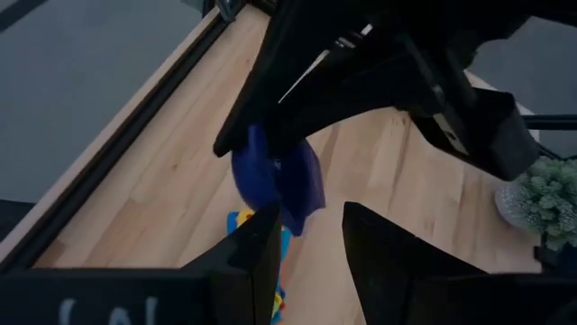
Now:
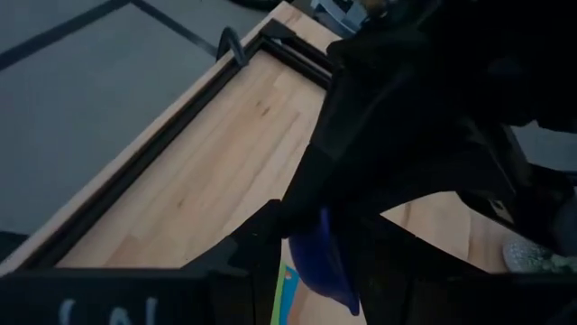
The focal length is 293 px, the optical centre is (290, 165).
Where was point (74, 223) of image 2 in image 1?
[75, 190]
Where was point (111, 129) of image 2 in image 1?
[106, 98]
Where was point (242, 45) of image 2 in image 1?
[228, 0]
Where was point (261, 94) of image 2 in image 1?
[250, 51]
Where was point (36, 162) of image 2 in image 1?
[37, 136]
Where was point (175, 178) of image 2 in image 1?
[168, 142]
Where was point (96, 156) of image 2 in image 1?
[96, 126]
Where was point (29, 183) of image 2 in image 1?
[34, 157]
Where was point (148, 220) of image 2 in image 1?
[145, 184]
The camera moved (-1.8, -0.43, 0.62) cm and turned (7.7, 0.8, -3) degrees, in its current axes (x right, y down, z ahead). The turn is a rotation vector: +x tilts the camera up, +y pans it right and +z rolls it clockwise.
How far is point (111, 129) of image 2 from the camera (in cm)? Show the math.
Match in image 1: (106, 98)
Lens distortion: small
Without the rotation = (106, 98) rotated by (-7.7, -0.8, 3) degrees = (107, 129)
Shift in x = 107 - 111 = -4 px, too small to triangulate
Estimated depth ≈ 128.4 cm
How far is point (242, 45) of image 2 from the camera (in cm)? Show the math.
Match in image 1: (228, 0)
Lens distortion: small
Without the rotation = (228, 0) rotated by (-7.7, -0.8, 3) degrees = (235, 45)
Shift in x = 235 - 242 = -7 px, too small to triangulate
Estimated depth ≈ 54.3 cm
